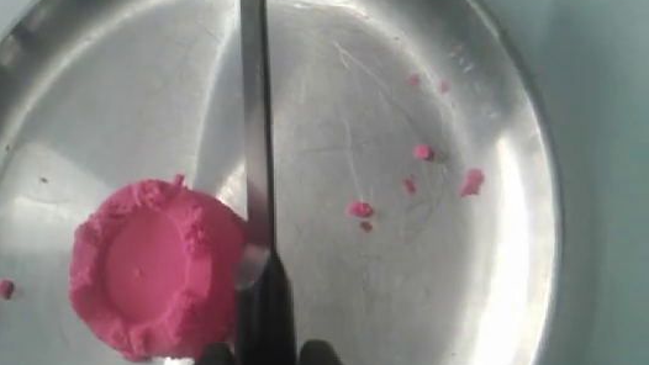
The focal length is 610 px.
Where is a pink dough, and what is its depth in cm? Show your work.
Location: (157, 252)
Endpoints: (144, 359), (166, 181)
Apparent size = sqrt((166 - 144)^2 + (359 - 181)^2) = 179 px
Physical size: about 6.5 cm
Depth = focal length * physical size / apparent size = 610 * 6.5 / 179 = 22.2 cm
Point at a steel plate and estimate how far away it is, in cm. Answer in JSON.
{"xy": [110, 90], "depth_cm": 27.5}
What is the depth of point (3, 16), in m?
0.32
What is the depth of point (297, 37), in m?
0.24
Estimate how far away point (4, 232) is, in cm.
28.3
